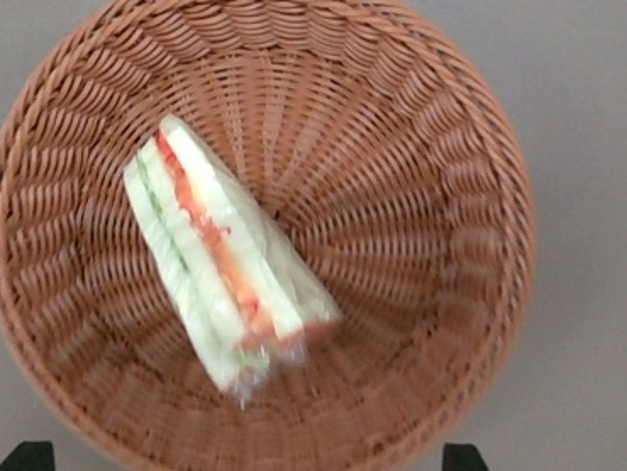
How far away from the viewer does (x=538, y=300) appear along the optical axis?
1.360 ft

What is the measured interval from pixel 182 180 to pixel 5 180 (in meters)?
0.09

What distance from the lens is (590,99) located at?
389mm

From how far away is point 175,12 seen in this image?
326 mm

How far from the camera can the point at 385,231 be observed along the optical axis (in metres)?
0.39

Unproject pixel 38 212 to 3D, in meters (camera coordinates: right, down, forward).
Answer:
(-0.152, -0.013, 0.359)

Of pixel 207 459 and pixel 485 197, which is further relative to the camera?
pixel 207 459

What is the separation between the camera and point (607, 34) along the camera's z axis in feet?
1.25

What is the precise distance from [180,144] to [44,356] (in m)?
0.14

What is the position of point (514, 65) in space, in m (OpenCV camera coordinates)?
(0.117, -0.099, 0.384)

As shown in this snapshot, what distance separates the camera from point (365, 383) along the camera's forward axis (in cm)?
40.7

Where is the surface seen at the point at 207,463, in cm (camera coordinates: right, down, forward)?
(-6.2, 13.4, 38.4)

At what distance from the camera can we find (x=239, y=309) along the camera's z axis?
0.29 m

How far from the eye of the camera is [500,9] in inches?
14.87

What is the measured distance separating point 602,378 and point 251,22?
12.25 inches

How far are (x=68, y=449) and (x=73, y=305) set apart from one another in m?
0.11

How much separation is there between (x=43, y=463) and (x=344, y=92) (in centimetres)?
27.9

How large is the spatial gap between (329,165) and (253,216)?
0.08 m

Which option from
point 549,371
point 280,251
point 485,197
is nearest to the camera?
point 280,251

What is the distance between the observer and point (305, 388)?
41.0 centimetres

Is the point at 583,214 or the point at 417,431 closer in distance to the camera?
the point at 417,431

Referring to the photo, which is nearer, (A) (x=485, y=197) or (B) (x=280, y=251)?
(B) (x=280, y=251)

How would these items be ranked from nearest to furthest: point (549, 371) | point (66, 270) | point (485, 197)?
point (485, 197)
point (66, 270)
point (549, 371)
